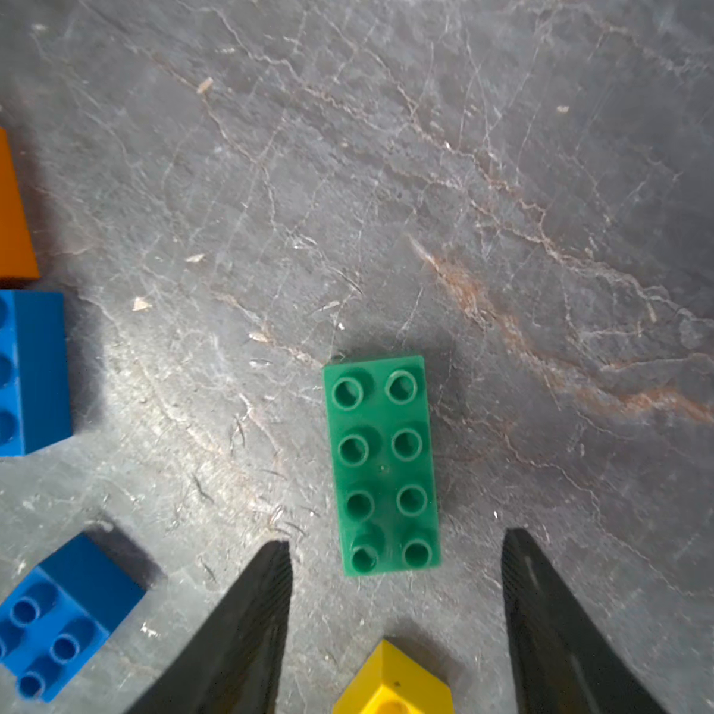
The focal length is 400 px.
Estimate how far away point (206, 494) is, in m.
0.144
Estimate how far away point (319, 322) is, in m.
0.140
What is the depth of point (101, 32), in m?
0.133
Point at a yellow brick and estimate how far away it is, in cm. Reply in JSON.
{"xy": [394, 685], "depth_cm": 13.3}
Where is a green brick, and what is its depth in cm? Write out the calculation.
Pixel: (374, 392)
Edge pixels: (372, 361), (393, 570)
Span in the image = sqrt((393 - 372)**2 + (570 - 361)**2) = 210 px
Real span ~ 6.1 cm
Depth = focal length * real span / span in the image = 400 * 6.1 / 210 = 11.6 cm
